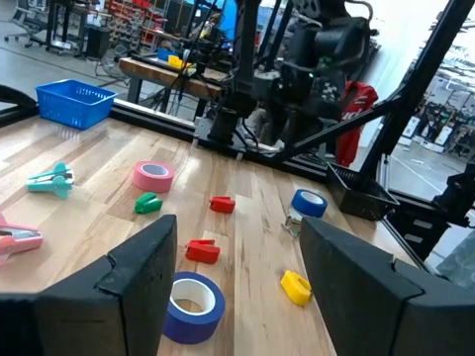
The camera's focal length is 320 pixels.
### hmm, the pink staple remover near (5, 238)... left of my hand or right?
Left.

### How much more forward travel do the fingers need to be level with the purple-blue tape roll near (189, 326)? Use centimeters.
12 cm.

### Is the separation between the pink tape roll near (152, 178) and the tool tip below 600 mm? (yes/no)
Yes.

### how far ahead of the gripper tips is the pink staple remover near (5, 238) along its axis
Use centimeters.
17 cm.

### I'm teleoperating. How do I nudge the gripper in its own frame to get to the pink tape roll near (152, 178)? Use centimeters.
Left 10 cm, down 11 cm, forward 37 cm.

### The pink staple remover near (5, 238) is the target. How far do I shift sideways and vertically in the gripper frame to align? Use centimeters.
Left 21 cm, down 10 cm.

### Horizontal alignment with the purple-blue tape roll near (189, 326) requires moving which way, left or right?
Left.

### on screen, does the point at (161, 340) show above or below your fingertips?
Below.

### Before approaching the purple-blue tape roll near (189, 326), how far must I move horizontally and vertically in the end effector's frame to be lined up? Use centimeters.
Left 3 cm, down 15 cm.

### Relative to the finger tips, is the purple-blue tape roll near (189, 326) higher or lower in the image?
Lower.

